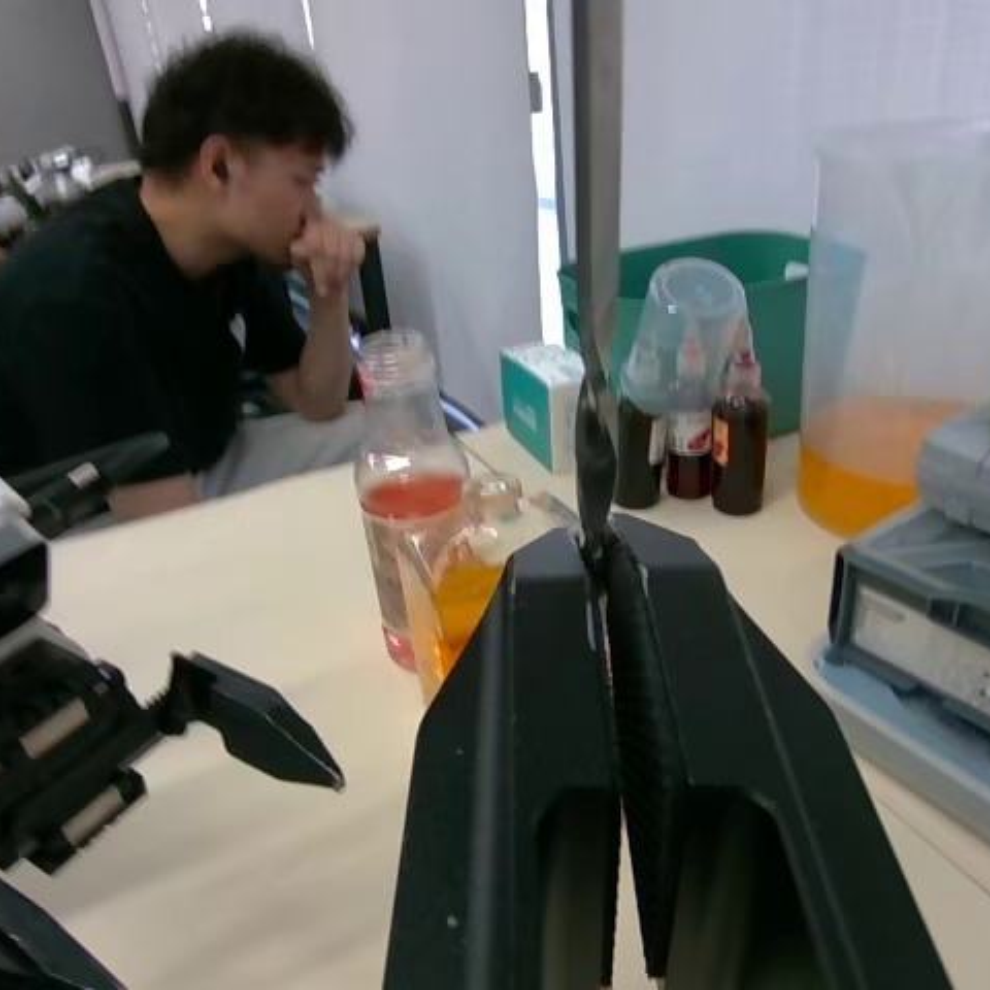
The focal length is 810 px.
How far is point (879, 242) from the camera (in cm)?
48.2
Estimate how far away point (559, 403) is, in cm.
66.3
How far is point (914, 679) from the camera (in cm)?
39.1
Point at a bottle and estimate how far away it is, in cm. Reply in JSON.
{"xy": [741, 417], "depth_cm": 58.6}
